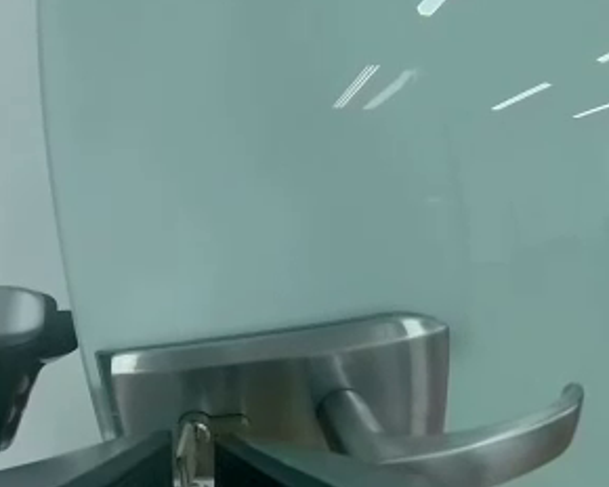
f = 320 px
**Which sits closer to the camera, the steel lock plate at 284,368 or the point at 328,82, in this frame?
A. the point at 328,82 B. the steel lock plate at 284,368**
B. the steel lock plate at 284,368

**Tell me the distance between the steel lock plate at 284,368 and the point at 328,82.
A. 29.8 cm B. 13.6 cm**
B. 13.6 cm

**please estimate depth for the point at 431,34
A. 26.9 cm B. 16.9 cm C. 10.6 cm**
B. 16.9 cm

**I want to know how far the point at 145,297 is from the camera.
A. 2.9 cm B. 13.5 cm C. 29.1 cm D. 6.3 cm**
B. 13.5 cm

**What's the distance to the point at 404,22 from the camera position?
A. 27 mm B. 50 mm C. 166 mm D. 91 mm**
C. 166 mm

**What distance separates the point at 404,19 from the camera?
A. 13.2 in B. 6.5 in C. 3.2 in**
B. 6.5 in

